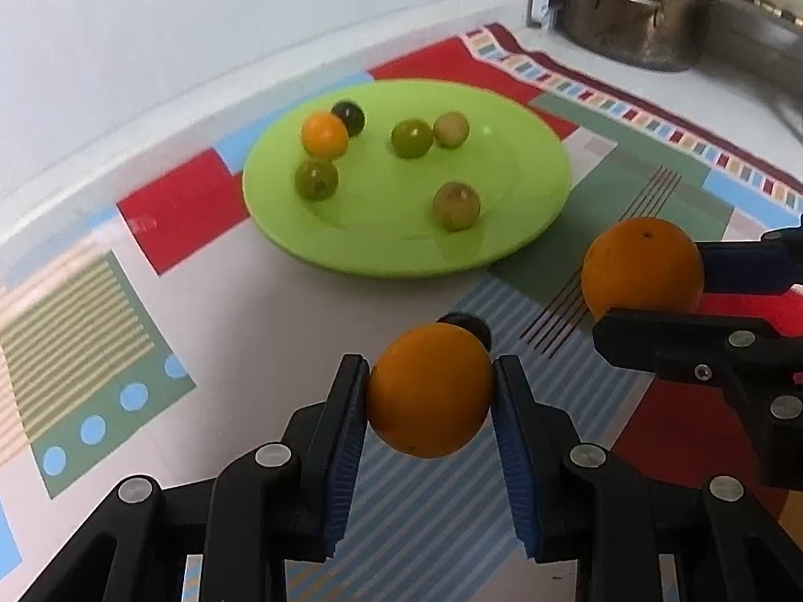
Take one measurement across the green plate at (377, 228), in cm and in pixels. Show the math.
True span: about 21.5 cm
Opposite edges: (243, 178), (570, 178)
Apparent span = 570 - 243 = 327 px
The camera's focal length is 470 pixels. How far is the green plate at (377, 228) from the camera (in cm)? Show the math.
Depth = focal length * true span / apparent span = 470 * 21.5 / 327 = 30.9 cm
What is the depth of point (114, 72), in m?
0.251
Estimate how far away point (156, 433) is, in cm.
18.7
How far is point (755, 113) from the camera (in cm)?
44.0
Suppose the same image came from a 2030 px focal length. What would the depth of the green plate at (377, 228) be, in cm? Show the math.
Depth = focal length * true span / apparent span = 2030 * 21.5 / 327 = 133.5 cm
